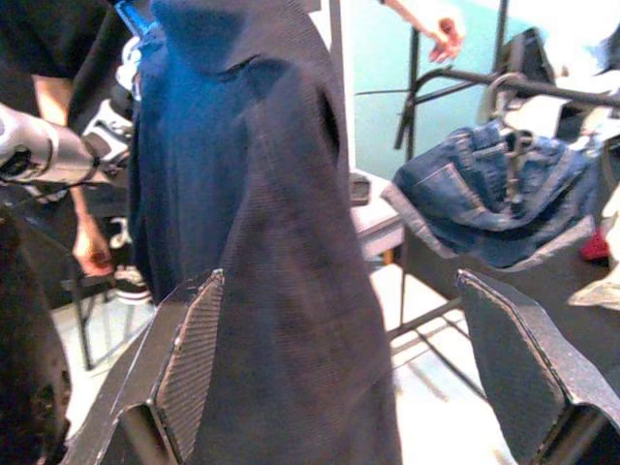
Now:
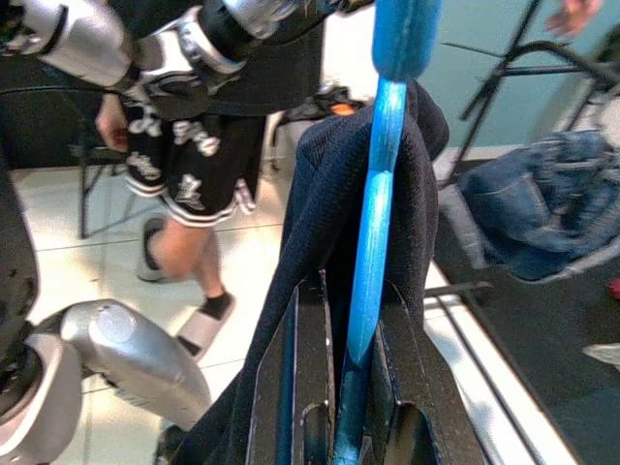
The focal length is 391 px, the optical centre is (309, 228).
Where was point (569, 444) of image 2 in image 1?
hidden
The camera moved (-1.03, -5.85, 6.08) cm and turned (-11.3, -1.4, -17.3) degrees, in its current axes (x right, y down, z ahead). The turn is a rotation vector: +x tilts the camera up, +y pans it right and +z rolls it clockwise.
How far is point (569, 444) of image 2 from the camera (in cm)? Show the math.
Match in image 1: hidden, so can't triangulate
Depth by eye ≈ 92.7 cm
